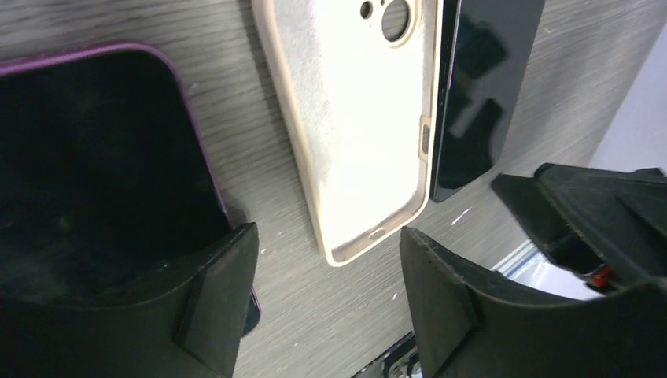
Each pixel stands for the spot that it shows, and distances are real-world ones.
| spatial distance the spot at (x=484, y=305) to the spot at (x=226, y=299) | 7.5 cm |
| spatial distance the spot at (x=460, y=88) to the spot at (x=259, y=79) | 11.3 cm |
| spatial distance the spot at (x=53, y=171) to the spot at (x=171, y=98) | 3.6 cm |
| closer one (the spot at (x=484, y=305), the spot at (x=226, y=299)) | the spot at (x=484, y=305) |
